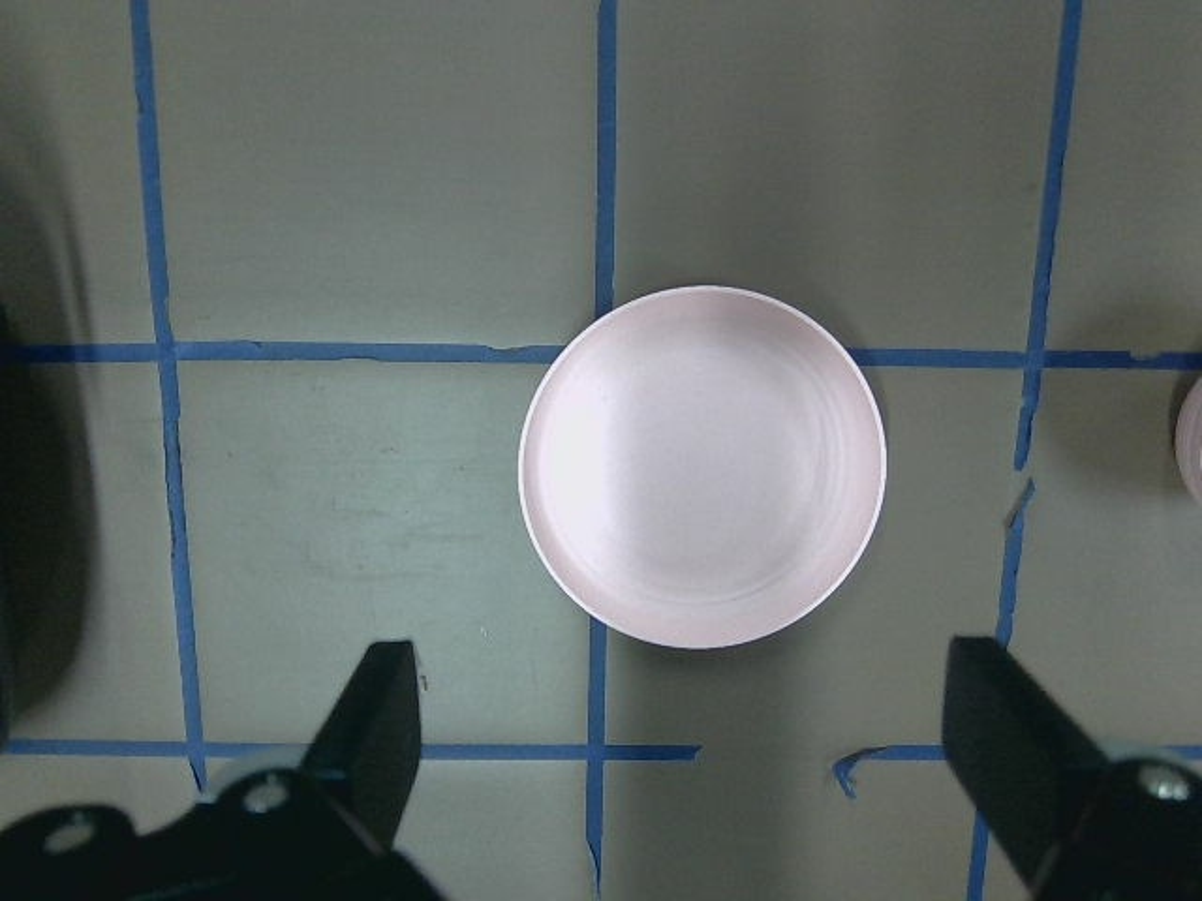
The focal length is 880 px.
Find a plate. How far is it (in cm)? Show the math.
Position in the image: (703, 451)
Opposite edges: (519, 466), (885, 466)
Apparent size = 885 − 519 = 366 px
Actual size ≈ 19.6 cm
Depth = focal length × actual size ÷ apparent size = 880 × 19.6 ÷ 366 = 47.1 cm
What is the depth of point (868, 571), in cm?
50.9
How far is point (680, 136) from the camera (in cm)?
46.2
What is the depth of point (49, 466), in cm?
48.8
